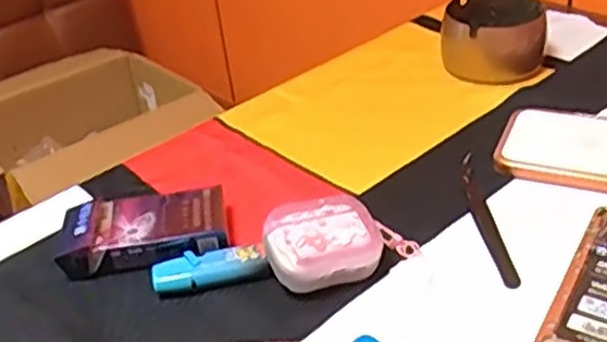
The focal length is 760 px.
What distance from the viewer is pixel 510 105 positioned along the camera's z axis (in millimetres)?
588

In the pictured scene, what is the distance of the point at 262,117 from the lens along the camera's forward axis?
0.619 m

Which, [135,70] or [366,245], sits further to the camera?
[135,70]

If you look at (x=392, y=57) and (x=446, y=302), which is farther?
(x=392, y=57)

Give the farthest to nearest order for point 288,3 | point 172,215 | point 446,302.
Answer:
1. point 288,3
2. point 172,215
3. point 446,302

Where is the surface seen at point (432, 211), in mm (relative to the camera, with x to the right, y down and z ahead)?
(83, 26, 487)

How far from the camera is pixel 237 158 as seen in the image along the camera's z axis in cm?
55.6

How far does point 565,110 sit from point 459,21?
0.413ft

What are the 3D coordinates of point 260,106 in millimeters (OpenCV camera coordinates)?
(-36, -54, 637)

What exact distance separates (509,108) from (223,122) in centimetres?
22.8

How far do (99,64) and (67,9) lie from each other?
0.210m

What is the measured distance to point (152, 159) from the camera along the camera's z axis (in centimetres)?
58.7

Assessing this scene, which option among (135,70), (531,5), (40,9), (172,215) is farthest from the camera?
(40,9)

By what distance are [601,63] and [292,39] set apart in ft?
3.385

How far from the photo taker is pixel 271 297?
1.464 feet

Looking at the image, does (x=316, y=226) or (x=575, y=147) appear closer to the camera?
(x=316, y=226)

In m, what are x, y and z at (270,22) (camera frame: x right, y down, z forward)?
(-0.068, -0.304, 1.556)

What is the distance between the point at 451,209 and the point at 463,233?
22mm

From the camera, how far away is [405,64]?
2.207 feet

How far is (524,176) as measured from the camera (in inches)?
19.96

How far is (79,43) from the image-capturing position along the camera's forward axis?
1402 mm

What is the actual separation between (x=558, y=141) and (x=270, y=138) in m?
0.216

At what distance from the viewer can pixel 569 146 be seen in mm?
513
